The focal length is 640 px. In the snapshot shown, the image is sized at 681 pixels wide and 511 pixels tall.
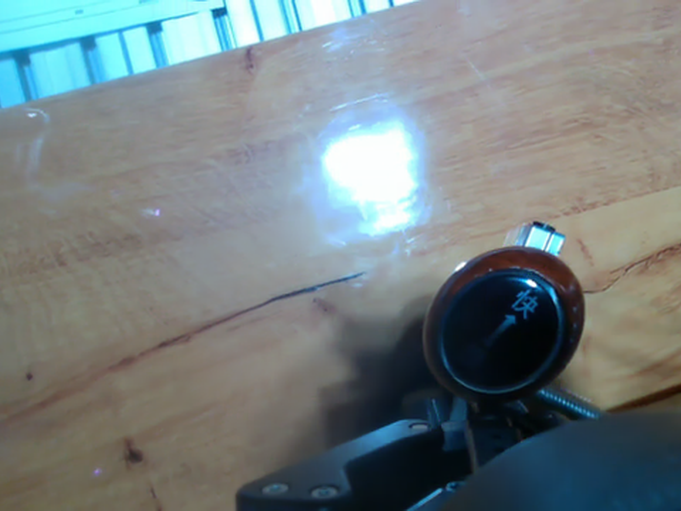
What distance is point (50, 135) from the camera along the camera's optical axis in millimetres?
440

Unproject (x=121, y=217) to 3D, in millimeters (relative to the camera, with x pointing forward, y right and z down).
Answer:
(440, -146, -25)

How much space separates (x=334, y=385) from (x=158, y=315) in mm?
127

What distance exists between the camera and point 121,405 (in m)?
0.443

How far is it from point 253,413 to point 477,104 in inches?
10.19

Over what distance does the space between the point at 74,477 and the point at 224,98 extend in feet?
0.896

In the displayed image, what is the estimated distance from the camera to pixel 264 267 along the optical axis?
43.8cm

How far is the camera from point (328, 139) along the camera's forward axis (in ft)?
1.425

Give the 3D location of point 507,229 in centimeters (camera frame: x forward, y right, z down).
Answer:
(43.1, 11.3, -1.8)

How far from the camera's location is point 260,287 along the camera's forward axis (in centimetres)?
43.8

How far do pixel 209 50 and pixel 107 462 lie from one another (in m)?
0.285

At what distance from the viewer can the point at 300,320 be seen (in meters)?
0.437

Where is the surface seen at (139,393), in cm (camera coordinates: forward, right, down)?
(44.2, -13.4, 9.3)

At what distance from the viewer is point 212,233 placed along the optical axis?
43.8cm

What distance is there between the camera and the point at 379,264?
1.426 ft

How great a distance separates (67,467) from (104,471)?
25 mm

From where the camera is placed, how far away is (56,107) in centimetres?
44.0

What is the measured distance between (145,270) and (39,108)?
127 mm
